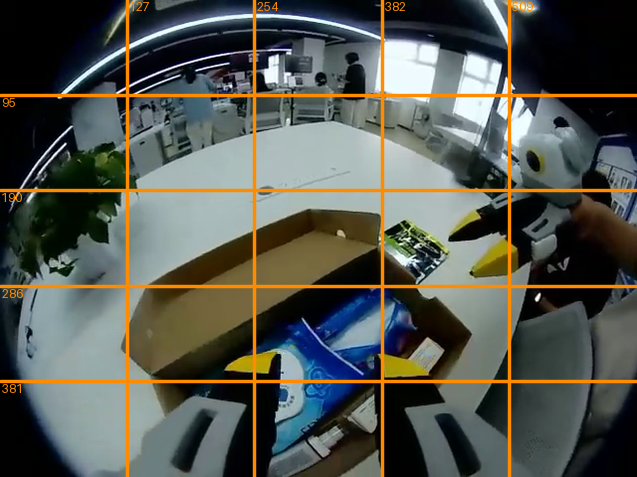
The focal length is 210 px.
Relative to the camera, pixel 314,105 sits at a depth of 99.2 inches.
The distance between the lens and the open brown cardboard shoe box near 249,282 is 9.6 inches.
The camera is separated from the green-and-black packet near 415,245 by 14.9 inches.
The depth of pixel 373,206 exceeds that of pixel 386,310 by 8.8 inches.
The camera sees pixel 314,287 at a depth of 8.3 inches.
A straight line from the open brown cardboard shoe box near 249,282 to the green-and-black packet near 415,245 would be 11.9 inches long.
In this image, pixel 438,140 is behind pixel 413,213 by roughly 57.8 inches.
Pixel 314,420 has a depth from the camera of 6.2 inches.
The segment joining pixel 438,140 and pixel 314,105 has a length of 73.0 inches.
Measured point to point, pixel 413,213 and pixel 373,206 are 3.8 inches apart.
